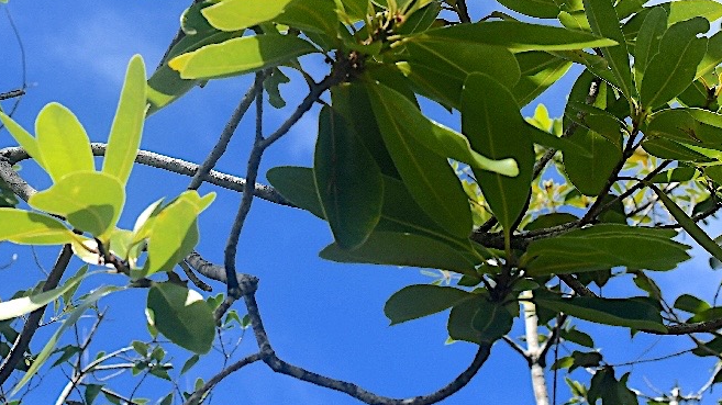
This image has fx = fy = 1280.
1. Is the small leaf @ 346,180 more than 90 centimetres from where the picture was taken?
No
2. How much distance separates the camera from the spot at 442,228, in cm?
60.5 centimetres
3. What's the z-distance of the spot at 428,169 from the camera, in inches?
22.8 inches
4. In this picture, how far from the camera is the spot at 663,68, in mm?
632 millimetres
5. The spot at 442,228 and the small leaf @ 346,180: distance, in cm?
6.2 centimetres
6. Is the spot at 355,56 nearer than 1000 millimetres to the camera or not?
Yes
